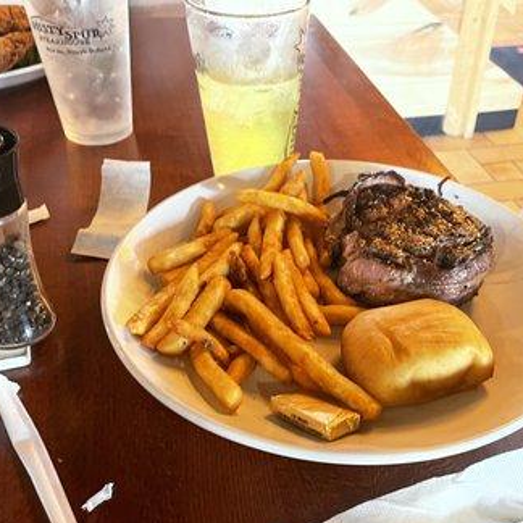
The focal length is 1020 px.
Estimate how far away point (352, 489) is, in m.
0.545
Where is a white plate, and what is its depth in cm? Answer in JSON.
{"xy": [412, 433], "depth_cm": 54.6}
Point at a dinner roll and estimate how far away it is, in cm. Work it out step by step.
Location: (415, 352)
Opposite edges: (343, 351), (493, 355)
Apparent span = √((493 - 343)² + (355 - 351)²) = 150 px
Actual span ≈ 8.3 cm
Depth = focal length · actual span / apparent span = 1020 · 8.3 / 150 = 56.4 cm
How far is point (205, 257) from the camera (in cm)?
63.4
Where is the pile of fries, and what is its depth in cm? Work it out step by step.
Location: (254, 294)
Opposite edges: (234, 410), (286, 158)
Apparent span = √((286 - 234)² + (410 - 158)²) = 257 px
Actual span ≈ 15.4 cm
Depth = focal length · actual span / apparent span = 1020 · 15.4 / 257 = 61.1 cm
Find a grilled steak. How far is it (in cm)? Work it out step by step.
Location: (407, 244)
Opposite edges: (330, 223), (491, 265)
Apparent span = √((491 - 330)² + (265 - 223)²) = 166 px
Actual span ≈ 10.3 cm
Depth = focal length · actual span / apparent span = 1020 · 10.3 / 166 = 63.3 cm
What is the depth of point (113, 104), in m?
0.816
